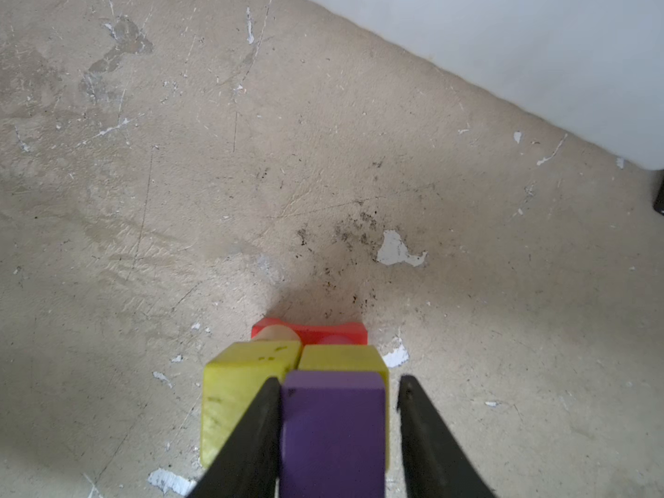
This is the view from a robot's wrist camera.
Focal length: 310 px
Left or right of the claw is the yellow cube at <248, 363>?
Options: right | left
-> left
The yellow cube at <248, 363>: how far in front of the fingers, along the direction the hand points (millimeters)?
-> 10 mm.
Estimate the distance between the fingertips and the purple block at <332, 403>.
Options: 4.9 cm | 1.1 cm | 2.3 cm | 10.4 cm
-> 1.1 cm
